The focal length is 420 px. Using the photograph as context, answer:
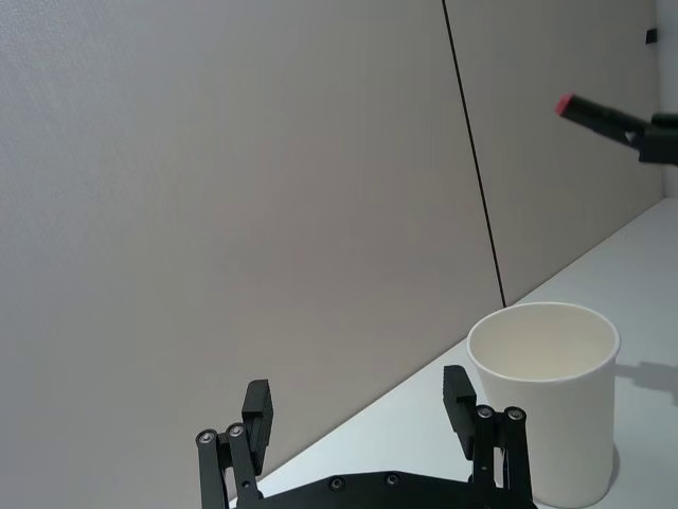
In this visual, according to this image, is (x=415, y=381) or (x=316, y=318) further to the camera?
(x=415, y=381)

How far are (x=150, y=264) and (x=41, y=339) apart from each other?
0.083 m

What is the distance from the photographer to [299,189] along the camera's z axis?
363mm

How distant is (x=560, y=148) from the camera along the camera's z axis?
54.0cm

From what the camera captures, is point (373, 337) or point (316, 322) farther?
point (373, 337)

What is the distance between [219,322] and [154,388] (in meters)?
0.068

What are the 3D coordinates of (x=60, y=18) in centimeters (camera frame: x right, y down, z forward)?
(-17.8, -14.6, 26.3)

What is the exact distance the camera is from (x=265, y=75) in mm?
337

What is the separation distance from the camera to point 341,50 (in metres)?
0.370

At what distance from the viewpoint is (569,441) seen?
241 millimetres

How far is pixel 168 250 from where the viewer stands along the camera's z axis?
312 millimetres

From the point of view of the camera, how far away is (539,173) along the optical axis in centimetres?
52.6

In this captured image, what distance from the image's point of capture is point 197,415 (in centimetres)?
33.5

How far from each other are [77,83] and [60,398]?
0.212m

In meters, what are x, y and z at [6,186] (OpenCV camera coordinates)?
(-0.208, -0.039, 0.258)

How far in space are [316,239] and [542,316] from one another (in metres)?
0.193

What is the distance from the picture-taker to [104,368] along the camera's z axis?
296 millimetres

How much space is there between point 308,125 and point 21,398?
28.8 centimetres

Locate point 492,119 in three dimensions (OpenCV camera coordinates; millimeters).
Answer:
(173, -147, 475)

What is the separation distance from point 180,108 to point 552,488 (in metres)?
0.359

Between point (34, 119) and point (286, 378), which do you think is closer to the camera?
point (34, 119)

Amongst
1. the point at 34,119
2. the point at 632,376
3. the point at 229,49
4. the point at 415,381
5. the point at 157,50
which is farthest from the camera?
the point at 415,381

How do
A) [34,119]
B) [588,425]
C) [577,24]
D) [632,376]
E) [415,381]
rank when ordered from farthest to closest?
[577,24] > [415,381] > [632,376] > [34,119] > [588,425]
